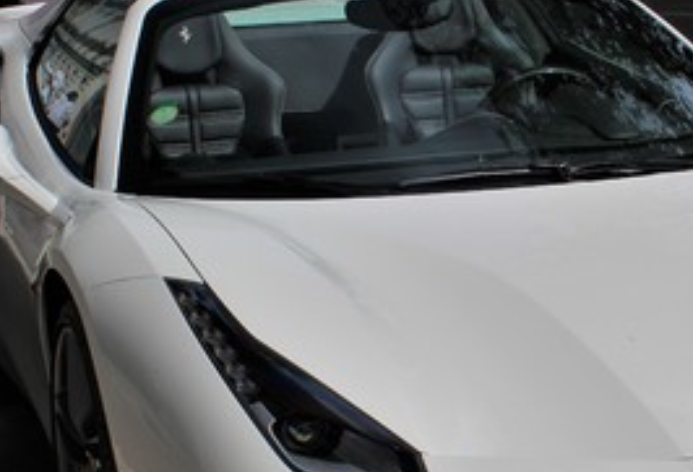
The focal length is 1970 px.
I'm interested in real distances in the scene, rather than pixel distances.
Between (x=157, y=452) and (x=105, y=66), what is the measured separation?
1.50 m

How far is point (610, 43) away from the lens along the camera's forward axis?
510 cm

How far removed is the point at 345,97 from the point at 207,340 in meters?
1.19

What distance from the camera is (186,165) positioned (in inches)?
183

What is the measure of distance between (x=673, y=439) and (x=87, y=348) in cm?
131

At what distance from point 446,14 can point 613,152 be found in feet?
2.06

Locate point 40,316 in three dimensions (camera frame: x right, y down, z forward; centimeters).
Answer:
(-72, 19, 469)

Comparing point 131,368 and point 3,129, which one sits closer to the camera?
point 131,368

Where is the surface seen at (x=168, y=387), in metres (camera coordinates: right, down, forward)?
(-0.34, 0.29, 3.74)

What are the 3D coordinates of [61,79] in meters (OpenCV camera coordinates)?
(-0.77, -0.42, 5.40)

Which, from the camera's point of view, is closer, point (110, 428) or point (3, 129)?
point (110, 428)

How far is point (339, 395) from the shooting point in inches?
142

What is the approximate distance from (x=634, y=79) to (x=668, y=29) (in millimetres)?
319

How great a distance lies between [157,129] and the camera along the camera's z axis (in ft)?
15.6

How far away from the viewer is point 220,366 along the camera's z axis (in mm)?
3717

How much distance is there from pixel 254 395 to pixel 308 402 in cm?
12

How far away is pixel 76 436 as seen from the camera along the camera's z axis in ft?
14.2

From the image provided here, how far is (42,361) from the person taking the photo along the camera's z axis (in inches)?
189

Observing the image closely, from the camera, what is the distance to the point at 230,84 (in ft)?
15.9

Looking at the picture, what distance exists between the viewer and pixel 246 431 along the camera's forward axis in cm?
356
